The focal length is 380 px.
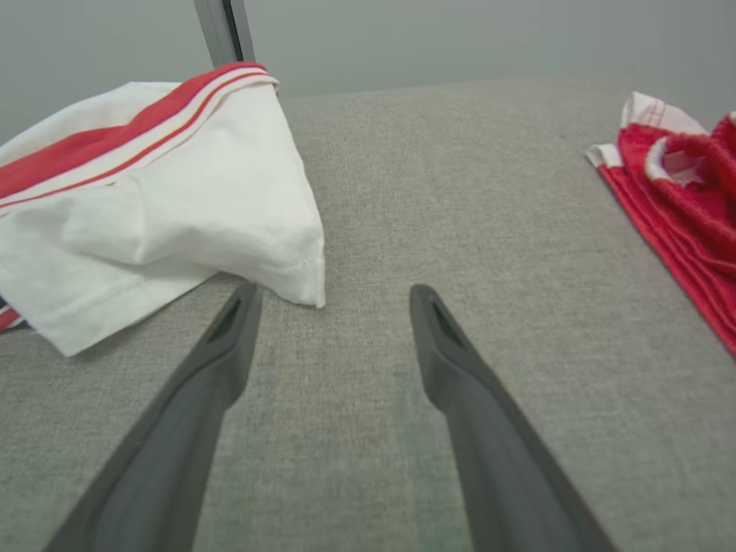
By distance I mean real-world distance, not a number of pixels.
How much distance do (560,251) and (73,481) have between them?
197 mm

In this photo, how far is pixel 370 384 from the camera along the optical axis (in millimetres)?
126

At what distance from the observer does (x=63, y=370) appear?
0.128m

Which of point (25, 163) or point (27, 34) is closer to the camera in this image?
point (25, 163)

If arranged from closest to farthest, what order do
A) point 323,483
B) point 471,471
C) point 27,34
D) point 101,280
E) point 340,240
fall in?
point 471,471, point 323,483, point 101,280, point 340,240, point 27,34

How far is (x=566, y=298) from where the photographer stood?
151 millimetres

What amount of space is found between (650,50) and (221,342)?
748 mm

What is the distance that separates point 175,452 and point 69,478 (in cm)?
8.2

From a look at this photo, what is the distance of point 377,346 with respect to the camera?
136mm

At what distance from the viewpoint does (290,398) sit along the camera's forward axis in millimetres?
123

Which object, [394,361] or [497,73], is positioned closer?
[394,361]

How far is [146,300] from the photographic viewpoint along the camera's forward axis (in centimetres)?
13.9

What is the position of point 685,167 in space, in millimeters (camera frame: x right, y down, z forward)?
(151, -52, 185)

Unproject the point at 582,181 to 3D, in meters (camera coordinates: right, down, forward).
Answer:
(0.112, -0.050, 0.204)

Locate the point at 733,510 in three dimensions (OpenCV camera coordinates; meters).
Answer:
(0.101, 0.065, 0.105)

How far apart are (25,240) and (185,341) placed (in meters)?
0.064

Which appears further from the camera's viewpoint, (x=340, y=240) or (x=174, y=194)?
(x=340, y=240)

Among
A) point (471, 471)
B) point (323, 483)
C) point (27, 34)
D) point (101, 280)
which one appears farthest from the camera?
point (27, 34)

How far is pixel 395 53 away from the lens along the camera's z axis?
0.552m

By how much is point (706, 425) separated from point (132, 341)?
0.196 m

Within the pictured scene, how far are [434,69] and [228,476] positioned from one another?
611 mm

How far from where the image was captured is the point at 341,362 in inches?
5.17

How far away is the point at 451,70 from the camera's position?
0.572 meters
